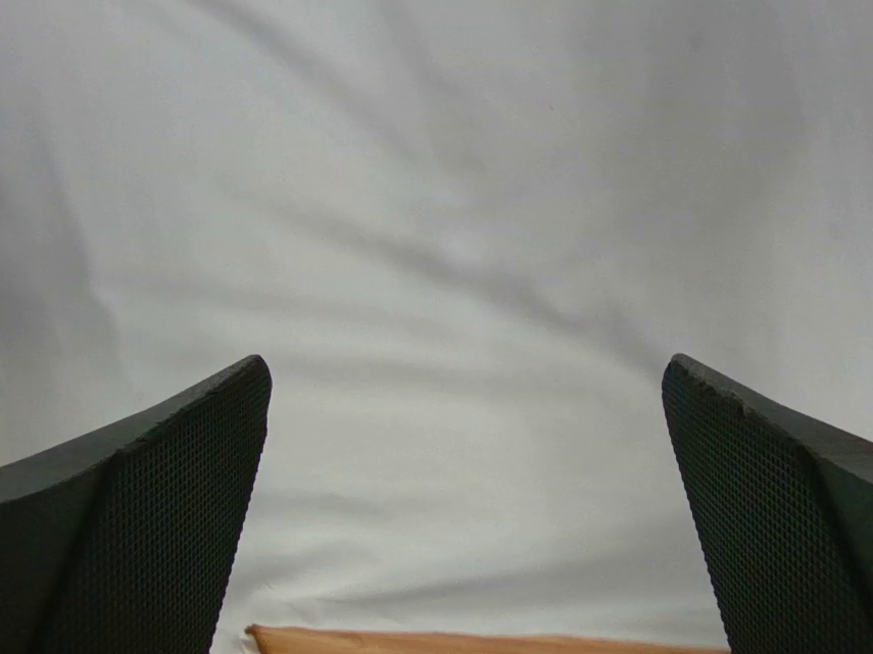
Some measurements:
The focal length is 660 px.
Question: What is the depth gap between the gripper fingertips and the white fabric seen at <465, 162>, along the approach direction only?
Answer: Moving straight along its axis, the tool tip reaches the level of the white fabric seen at <465, 162> after 0.13 meters.

